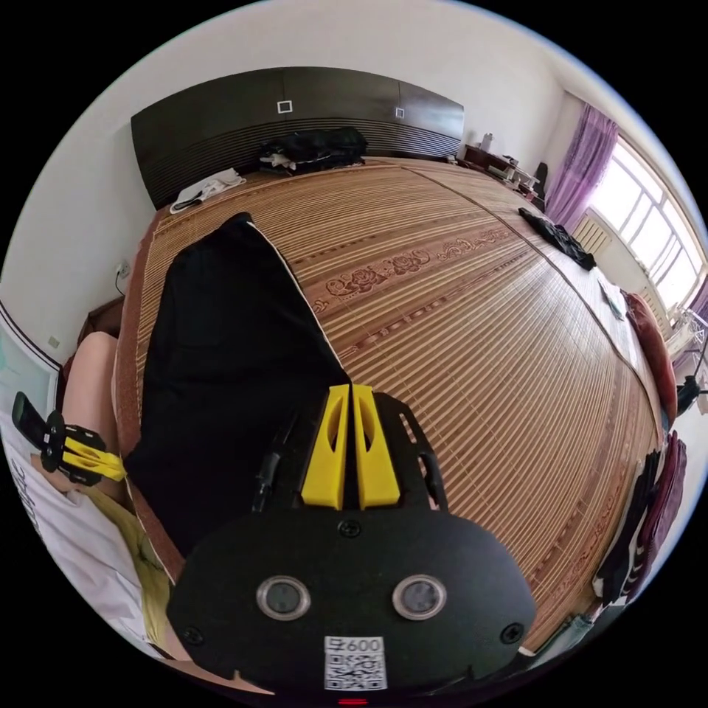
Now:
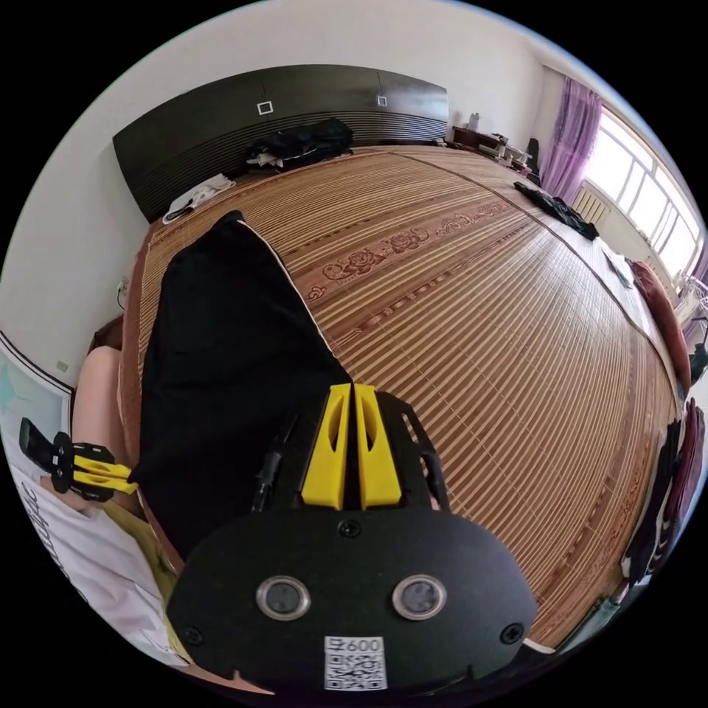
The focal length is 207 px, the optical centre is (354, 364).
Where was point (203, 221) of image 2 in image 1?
[211, 216]
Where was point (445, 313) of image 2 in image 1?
[437, 338]
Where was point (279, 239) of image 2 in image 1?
[286, 246]
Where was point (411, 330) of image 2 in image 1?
[404, 352]
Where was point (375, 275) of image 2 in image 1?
[375, 295]
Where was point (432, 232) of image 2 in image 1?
[433, 256]
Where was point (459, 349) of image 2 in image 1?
[446, 373]
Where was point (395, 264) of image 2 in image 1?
[395, 285]
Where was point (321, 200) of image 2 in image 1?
[330, 210]
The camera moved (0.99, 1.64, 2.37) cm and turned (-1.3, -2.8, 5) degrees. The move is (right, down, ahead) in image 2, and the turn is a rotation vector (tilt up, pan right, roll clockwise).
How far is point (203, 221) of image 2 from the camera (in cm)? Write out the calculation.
In image 1: (211, 216)
Lens distortion: too large to triangulate
Estimated depth ≈ 53.7 cm
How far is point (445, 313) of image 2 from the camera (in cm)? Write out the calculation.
In image 1: (437, 338)
Lens distortion: too large to triangulate
Estimated depth ≈ 33.1 cm
